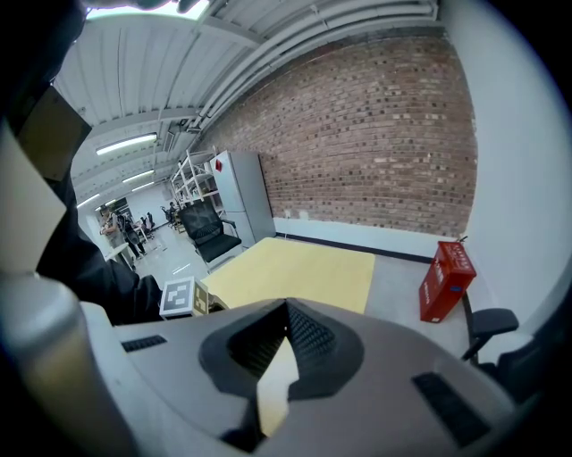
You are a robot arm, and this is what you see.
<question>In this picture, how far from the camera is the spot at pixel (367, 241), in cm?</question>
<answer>153.2 cm</answer>
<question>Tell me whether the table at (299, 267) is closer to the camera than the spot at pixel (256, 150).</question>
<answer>Yes</answer>
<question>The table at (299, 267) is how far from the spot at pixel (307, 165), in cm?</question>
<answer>142.9 cm</answer>
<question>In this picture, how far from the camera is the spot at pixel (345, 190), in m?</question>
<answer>1.447 m</answer>
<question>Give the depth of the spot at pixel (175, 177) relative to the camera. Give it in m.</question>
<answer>2.938 m</answer>
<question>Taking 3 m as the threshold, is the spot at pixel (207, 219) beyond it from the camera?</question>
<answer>No</answer>
